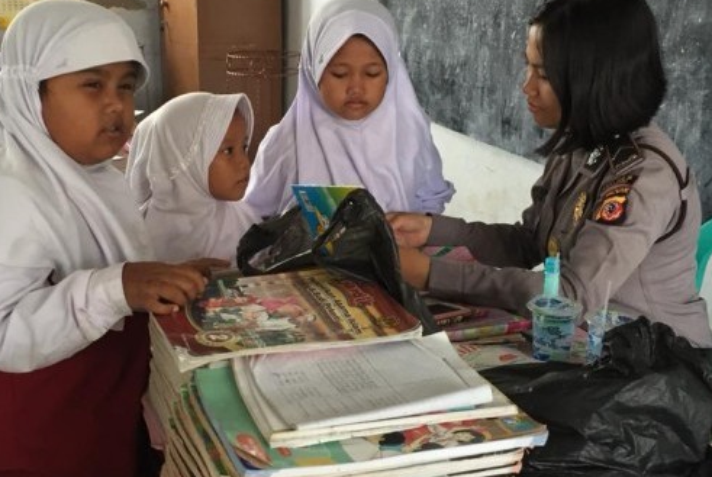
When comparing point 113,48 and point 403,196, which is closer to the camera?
point 113,48

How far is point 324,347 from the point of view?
106 centimetres

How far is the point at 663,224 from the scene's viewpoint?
1.58m

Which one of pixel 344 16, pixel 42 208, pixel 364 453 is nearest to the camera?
pixel 364 453

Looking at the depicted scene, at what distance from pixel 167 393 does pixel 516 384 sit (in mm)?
419

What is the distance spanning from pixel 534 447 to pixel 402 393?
0.54 ft

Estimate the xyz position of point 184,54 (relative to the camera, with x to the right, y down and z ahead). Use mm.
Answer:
(-960, -1032, 5293)

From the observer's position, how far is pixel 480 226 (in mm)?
1953

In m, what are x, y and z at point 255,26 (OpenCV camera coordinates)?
(-0.54, -1.13, 5.09)

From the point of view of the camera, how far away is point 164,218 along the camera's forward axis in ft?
6.61

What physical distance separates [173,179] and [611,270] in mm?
935

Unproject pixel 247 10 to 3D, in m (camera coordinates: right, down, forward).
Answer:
(-0.58, -1.21, 5.05)

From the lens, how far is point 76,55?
146 centimetres

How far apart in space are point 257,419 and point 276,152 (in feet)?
5.02

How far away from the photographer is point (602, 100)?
1643 millimetres

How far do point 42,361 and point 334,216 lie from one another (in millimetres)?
463

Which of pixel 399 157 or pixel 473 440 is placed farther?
pixel 399 157

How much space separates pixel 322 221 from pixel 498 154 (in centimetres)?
192

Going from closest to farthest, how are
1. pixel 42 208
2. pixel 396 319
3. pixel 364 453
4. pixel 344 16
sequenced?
1. pixel 364 453
2. pixel 396 319
3. pixel 42 208
4. pixel 344 16

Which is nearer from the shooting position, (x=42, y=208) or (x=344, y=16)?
(x=42, y=208)

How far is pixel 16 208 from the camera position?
1.35 meters

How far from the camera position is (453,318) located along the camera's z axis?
58.4 inches

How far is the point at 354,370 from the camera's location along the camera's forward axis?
1.03m
